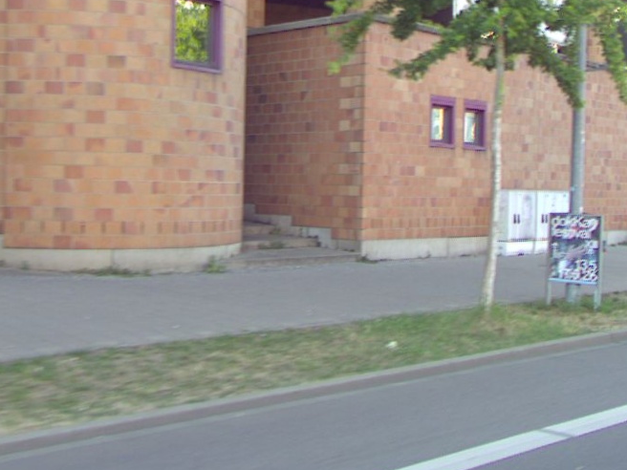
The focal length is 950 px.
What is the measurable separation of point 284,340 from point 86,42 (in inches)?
255

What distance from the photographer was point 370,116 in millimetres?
17954

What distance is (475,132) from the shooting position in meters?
20.9

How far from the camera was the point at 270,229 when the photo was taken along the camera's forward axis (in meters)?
19.1

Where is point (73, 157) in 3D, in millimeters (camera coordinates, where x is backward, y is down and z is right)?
(-13642, -1102, -3547)

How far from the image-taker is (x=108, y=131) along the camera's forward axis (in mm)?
13790

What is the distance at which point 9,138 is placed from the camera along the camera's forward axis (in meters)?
13.5

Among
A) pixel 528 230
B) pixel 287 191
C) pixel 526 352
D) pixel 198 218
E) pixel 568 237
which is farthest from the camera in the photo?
pixel 528 230

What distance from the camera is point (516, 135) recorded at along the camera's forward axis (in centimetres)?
2182

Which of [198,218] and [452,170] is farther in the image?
[452,170]

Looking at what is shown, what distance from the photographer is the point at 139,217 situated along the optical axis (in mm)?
14099

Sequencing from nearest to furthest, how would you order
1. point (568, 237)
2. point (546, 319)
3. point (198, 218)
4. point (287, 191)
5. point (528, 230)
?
point (546, 319) → point (568, 237) → point (198, 218) → point (287, 191) → point (528, 230)

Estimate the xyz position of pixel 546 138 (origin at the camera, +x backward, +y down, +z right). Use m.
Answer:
(-22.78, -2.17, 5.35)

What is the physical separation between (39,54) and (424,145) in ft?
27.8

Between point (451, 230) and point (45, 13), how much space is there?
9906mm

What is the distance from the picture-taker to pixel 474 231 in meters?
20.7

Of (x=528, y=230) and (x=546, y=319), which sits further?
(x=528, y=230)

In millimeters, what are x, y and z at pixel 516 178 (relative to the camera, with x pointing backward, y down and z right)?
(-21857, -1236, 4473)

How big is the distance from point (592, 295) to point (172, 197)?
6125 mm

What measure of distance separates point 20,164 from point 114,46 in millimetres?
2183

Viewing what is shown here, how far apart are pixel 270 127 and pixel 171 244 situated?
5614 millimetres

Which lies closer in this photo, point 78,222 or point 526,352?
point 526,352

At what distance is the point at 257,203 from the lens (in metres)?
19.7
